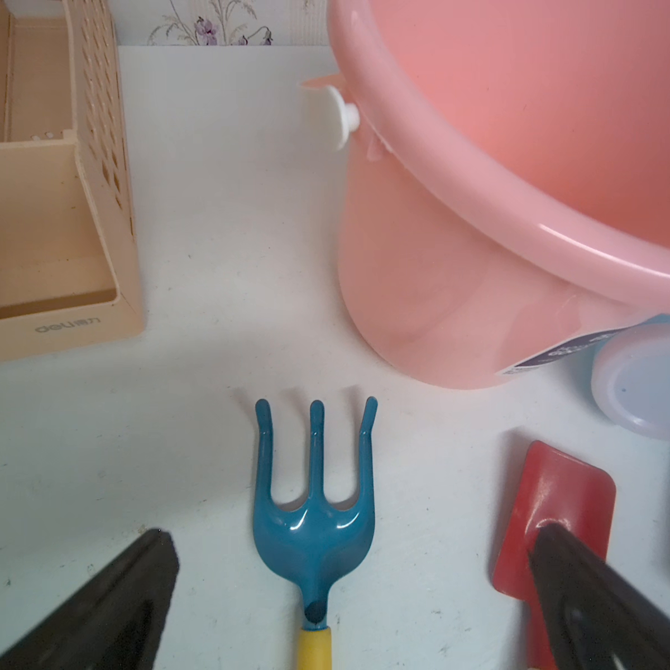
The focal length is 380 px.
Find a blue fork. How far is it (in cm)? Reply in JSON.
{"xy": [314, 517], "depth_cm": 21.9}
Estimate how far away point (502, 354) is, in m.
0.189
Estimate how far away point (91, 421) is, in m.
0.224
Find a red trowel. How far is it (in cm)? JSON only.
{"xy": [555, 498], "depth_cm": 24.6}
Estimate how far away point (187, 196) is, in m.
0.300
